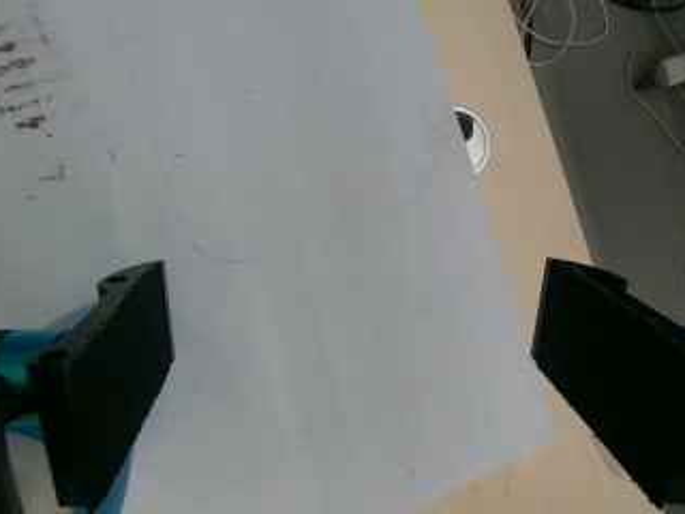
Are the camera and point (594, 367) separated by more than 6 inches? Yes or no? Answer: no
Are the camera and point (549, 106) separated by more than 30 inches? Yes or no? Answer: yes
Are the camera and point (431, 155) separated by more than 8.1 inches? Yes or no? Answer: yes
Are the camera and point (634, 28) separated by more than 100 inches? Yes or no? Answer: no
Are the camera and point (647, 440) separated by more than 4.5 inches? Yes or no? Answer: no
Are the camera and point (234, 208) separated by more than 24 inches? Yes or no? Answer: no
